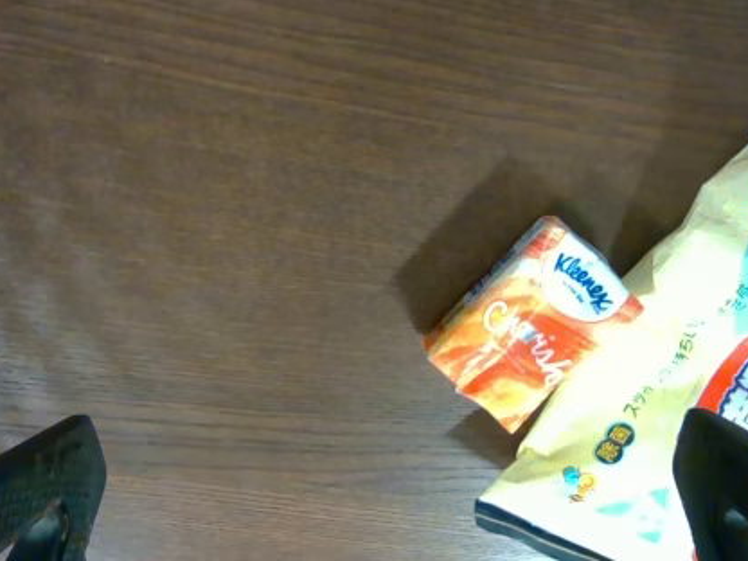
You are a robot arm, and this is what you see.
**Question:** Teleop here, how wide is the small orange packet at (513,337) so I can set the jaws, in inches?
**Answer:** About 1.9 in.

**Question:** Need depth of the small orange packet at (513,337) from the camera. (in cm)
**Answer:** About 22.7 cm.

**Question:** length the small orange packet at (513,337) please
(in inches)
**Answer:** About 3.0 in.

